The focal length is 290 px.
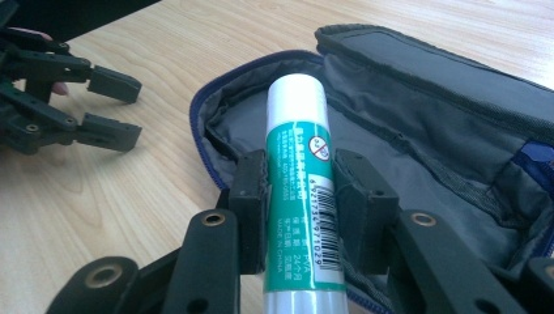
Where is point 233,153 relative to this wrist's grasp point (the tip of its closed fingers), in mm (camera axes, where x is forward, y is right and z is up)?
(86, -39, 9)

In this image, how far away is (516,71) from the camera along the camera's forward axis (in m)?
0.252

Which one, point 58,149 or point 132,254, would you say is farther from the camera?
point 58,149

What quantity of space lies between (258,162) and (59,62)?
226 mm

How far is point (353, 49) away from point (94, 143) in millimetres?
210

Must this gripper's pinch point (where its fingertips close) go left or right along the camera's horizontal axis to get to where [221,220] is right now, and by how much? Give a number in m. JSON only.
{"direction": "left", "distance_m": 0.022}

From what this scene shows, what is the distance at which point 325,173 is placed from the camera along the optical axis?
0.094 metres

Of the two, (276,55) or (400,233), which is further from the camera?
(276,55)

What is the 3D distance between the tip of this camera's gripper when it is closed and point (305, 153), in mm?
19

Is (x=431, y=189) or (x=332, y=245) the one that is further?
(x=431, y=189)

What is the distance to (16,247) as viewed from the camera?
185 millimetres

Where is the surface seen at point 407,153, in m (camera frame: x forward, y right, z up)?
(0.195, 0.090, 0.002)

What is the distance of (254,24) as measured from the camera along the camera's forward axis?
35.1 cm

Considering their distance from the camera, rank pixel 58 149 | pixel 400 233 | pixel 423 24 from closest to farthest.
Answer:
pixel 400 233, pixel 58 149, pixel 423 24

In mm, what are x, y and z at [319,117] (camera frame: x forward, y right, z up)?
(113, 17, 16)

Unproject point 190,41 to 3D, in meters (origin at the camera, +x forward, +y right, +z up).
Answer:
(0.339, -0.104, 0.138)

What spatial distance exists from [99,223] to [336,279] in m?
0.178

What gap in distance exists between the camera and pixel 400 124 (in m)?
0.205

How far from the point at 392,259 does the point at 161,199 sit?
0.168m

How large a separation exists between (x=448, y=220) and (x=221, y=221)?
0.148 meters

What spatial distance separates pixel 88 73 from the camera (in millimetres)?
243

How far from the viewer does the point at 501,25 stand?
30.2 centimetres

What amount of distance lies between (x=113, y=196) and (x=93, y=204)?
1.4 centimetres

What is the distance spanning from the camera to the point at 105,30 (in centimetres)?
38.0

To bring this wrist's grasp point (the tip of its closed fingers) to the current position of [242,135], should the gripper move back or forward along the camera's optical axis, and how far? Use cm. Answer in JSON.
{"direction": "forward", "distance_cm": 10.0}

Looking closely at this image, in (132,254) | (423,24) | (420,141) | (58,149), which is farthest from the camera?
(423,24)

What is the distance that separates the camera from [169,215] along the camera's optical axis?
19.0 cm
